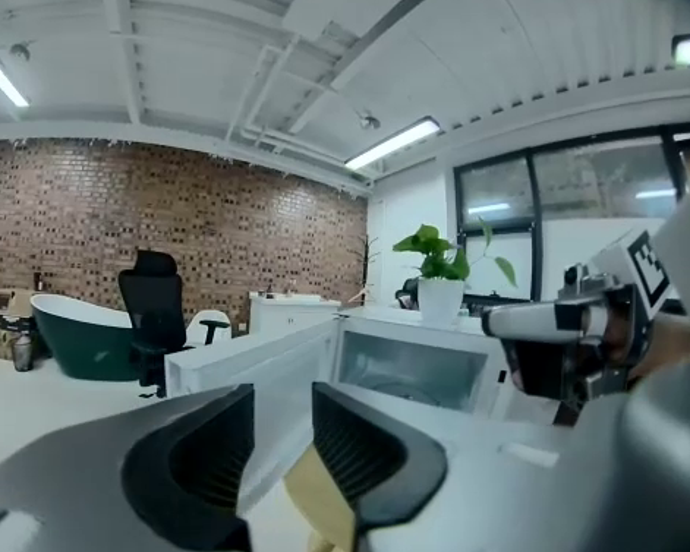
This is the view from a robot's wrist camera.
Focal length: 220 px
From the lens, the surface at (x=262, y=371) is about 22.4 centimetres away.
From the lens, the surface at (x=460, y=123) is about 224.9 centimetres away.
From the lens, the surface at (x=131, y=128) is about 147.2 centimetres away.
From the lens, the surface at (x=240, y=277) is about 237.4 centimetres away.
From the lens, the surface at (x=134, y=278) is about 94.9 centimetres away.
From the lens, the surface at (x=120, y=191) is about 149.6 centimetres away.
